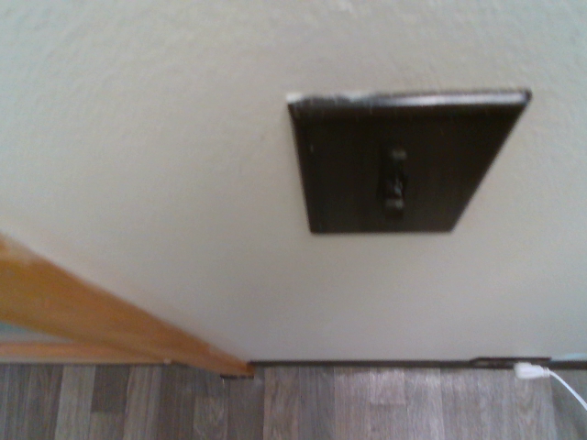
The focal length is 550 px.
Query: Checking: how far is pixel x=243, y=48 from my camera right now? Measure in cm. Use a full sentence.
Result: The camera is separated from pixel x=243, y=48 by 13 centimetres.
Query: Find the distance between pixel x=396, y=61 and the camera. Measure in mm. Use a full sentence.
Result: Pixel x=396, y=61 appears at a camera distance of 132 millimetres.
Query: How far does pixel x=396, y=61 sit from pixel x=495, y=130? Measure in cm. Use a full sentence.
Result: The distance separating pixel x=495, y=130 and pixel x=396, y=61 is roughly 4 centimetres.
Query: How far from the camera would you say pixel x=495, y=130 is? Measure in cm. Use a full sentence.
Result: The estimated depth of pixel x=495, y=130 from the camera is 15 centimetres.
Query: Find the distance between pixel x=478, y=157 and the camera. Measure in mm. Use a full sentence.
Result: In this image, the depth of pixel x=478, y=157 is roughly 165 millimetres.
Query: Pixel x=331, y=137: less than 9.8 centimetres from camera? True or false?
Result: false
